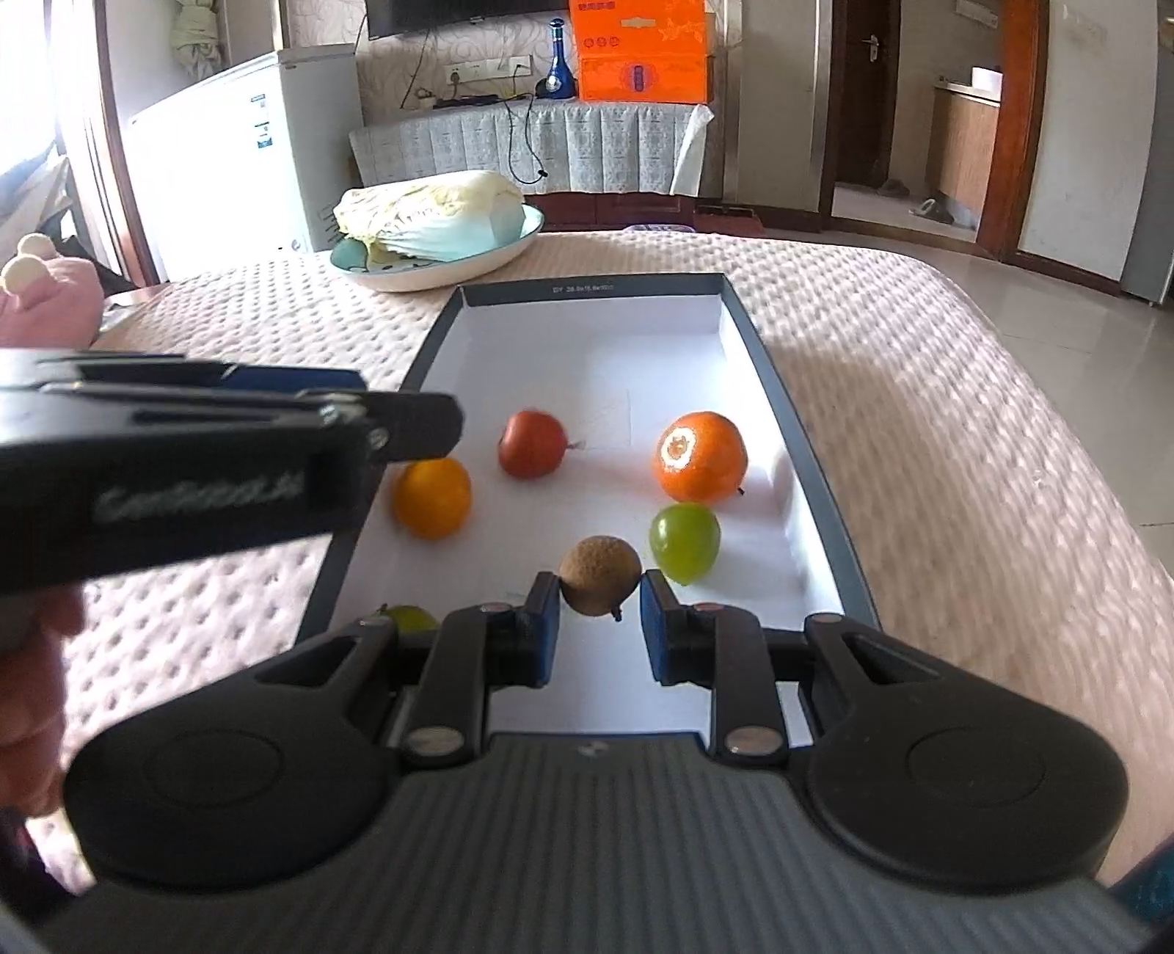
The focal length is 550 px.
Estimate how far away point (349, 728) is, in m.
0.05
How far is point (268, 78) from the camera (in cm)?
120.5
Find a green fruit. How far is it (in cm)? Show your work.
Location: (684, 541)
Edge pixels: (684, 503), (684, 585)
Size in pixels = 585 - 503 = 82 px
Actual size: about 3.0 cm
Distance = focal length * actual size / size in pixels = 550 * 3.0 / 82 = 20.1 cm
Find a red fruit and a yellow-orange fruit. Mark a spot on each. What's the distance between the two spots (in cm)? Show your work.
Red fruit: pixel (531, 444), depth: about 23.2 cm
Yellow-orange fruit: pixel (431, 497), depth: about 21.3 cm
Difference across the image: about 4.4 cm
Depth difference = 23.2 - 21.3 = 1.9 cm
Total distance = sqrt(difference across the image^2 + depth difference^2) = sqrt(4.4^2 + 1.9^2) = 4.8 cm
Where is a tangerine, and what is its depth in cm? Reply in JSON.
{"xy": [700, 456], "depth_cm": 21.2}
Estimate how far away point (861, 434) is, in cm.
27.3
